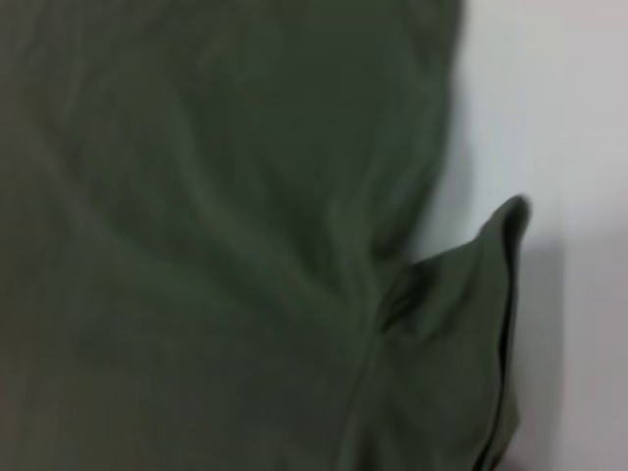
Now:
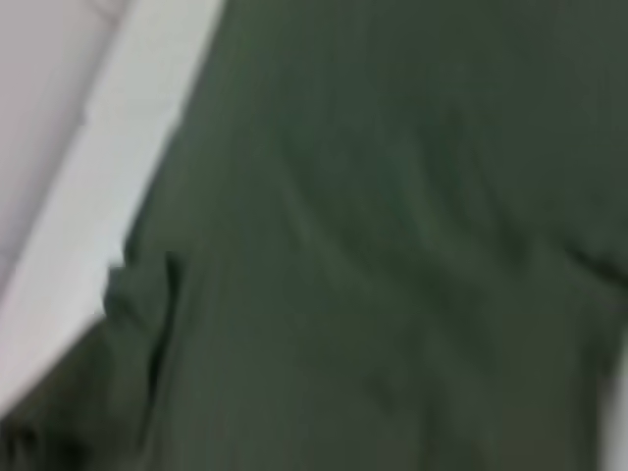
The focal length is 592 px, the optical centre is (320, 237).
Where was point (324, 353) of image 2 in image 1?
[109, 336]
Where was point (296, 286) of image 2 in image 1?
[77, 264]
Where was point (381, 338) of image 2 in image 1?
[170, 312]
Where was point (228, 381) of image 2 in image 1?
[1, 380]
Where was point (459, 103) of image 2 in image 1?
[244, 58]
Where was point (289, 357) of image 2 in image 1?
[71, 345]
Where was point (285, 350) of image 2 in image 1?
[65, 338]
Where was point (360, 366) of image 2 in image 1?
[149, 345]
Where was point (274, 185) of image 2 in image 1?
[49, 153]
